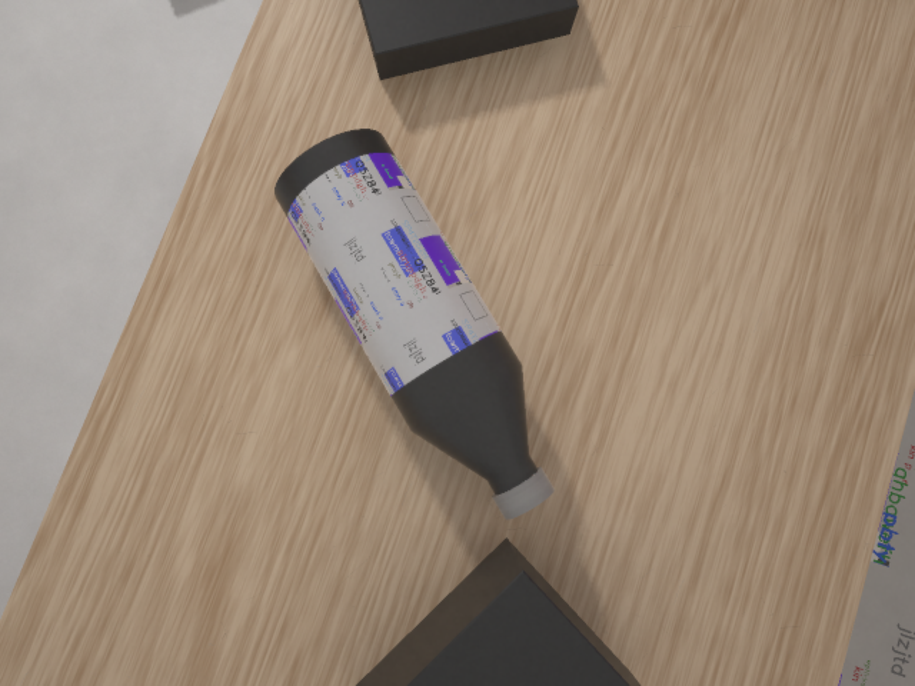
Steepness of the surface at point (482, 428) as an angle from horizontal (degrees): 27°
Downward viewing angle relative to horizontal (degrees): 83°
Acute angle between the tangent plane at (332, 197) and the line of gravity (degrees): 76°
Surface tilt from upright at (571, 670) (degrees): 90°
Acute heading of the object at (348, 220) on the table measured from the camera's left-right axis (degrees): 59°
